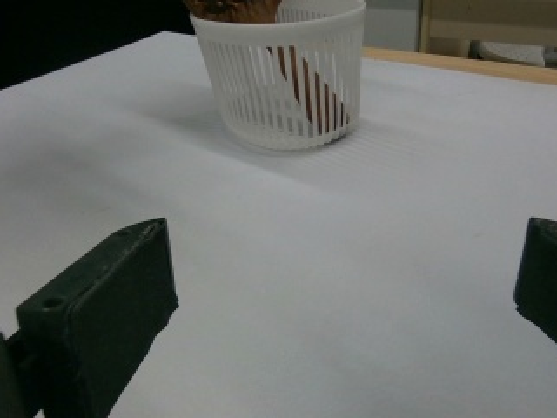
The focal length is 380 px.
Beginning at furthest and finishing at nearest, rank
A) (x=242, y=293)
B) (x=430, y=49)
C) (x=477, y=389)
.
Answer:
(x=430, y=49)
(x=242, y=293)
(x=477, y=389)

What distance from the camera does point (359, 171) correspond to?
0.271 metres

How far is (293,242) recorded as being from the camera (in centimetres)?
22.5

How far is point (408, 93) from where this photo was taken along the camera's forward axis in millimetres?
361

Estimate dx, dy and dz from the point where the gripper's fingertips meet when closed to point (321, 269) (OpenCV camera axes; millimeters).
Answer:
(5, 24, 95)

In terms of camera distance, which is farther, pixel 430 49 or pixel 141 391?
pixel 430 49

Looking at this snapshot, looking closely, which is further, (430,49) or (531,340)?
(430,49)

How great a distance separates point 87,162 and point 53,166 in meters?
0.032

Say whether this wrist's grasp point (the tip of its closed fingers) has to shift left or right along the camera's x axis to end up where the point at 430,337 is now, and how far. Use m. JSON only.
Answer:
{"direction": "right", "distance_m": 0.051}

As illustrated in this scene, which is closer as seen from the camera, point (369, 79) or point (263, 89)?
point (263, 89)

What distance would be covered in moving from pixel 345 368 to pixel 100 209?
0.683ft

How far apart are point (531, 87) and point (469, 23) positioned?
1.137 metres

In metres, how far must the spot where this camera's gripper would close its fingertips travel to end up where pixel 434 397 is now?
0.087

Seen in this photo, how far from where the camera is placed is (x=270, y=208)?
0.833 ft

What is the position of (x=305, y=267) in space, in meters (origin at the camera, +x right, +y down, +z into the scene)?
(0.015, 0.032, 0.209)

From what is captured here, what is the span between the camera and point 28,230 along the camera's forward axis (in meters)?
0.274

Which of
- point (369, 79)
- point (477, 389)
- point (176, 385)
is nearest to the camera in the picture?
point (477, 389)

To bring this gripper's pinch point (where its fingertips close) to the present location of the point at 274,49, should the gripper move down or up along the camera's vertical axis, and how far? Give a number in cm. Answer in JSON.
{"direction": "up", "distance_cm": 11.1}

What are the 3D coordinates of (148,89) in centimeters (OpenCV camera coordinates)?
(-15.1, -14.0, 45.6)

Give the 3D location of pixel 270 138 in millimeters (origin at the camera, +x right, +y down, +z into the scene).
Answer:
(-5, -54, 290)

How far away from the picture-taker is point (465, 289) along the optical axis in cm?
18.1

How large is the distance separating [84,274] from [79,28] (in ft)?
2.908

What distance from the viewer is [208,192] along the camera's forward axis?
27.8cm

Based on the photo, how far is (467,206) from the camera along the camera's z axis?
22.6 cm

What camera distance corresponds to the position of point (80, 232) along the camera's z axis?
26.3cm

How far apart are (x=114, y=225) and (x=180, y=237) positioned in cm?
5.3

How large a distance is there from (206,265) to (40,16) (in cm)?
76.1
